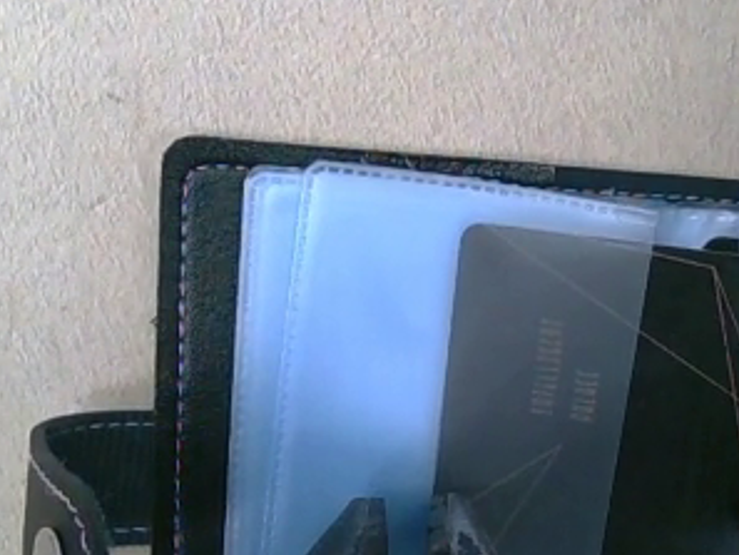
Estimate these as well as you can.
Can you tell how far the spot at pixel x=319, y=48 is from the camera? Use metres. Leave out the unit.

0.147

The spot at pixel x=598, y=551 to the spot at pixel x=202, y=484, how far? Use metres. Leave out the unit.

0.062

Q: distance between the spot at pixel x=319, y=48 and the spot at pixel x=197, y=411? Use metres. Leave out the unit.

0.057

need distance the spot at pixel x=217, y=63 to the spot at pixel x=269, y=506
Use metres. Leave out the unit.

0.066

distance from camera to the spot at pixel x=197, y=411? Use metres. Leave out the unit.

0.145

